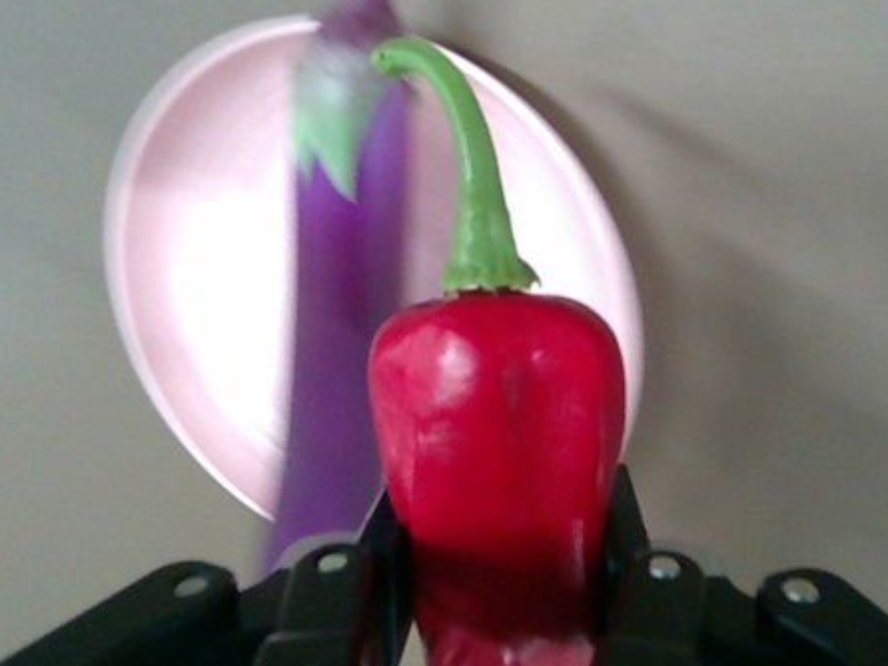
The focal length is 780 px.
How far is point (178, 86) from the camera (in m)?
0.25
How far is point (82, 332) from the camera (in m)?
0.34
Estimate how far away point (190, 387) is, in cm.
29.3
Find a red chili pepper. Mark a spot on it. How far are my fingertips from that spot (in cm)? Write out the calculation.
Where the fingertips would meet: pixel (512, 534), depth ≈ 16.4 cm
Red chili pepper: pixel (501, 445), depth ≈ 11.9 cm
Forward = object depth - fingertip depth = 11.9 - 16.4 = -4.5 cm
Right of the fingertips ≈ 0.1 cm
Down from the fingertips ≈ -3.1 cm
Straight-line distance = √(forward² + right² + down²) = √((-4.5)² + 0.1² + (-3.1)²) = 5.5 cm
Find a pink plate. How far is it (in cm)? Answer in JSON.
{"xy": [174, 274], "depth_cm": 28.2}
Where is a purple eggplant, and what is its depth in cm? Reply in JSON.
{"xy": [346, 335], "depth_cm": 17.8}
